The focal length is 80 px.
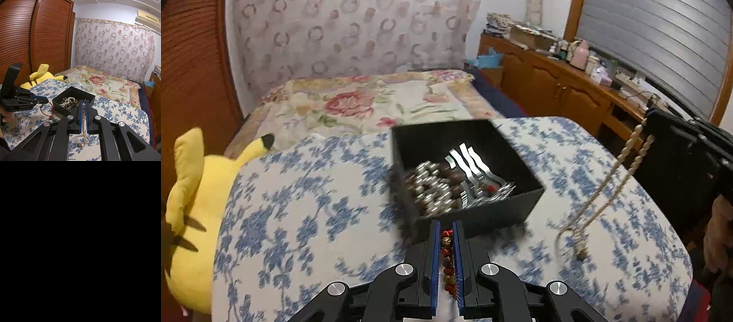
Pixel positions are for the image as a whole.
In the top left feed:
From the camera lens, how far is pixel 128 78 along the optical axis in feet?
6.06

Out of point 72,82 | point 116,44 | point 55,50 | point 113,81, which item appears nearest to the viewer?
point 72,82

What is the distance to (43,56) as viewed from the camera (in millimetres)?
940

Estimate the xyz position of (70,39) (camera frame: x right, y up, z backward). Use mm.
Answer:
(-217, 840, -1383)

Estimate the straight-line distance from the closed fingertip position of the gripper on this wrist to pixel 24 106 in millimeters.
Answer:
142

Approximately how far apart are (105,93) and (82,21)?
84.78 inches

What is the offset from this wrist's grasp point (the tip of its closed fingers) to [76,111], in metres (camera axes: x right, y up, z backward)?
(-0.013, 0.002, 0.035)

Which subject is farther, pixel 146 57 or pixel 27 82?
pixel 146 57

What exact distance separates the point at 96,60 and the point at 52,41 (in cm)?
144.2

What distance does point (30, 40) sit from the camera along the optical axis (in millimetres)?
673

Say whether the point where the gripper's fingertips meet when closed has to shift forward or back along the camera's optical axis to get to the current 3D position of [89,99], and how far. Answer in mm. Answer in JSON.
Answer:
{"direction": "forward", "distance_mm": 200}

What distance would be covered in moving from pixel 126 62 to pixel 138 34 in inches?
34.84

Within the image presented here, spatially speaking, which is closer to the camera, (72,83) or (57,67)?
(72,83)

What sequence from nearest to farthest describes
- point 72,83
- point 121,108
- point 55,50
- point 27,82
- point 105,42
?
1. point 121,108
2. point 27,82
3. point 72,83
4. point 55,50
5. point 105,42

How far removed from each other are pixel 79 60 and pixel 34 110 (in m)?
2.24

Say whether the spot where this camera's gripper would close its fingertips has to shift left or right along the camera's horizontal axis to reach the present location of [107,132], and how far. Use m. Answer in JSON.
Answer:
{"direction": "right", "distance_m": 0.017}

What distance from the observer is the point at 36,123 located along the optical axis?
222 millimetres

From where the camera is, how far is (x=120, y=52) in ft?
5.60

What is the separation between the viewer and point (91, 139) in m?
0.19

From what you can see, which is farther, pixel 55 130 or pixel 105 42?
pixel 105 42

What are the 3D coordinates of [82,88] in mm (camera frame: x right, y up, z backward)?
(18, -85, -809)

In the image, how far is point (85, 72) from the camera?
4.582 feet

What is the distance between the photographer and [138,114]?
0.883ft

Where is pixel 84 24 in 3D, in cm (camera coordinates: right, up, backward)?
(10.5, 165.4, -182.1)

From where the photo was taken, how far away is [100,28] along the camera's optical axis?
5.541 ft

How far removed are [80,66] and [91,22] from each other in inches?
56.17

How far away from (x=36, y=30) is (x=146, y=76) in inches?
100.11
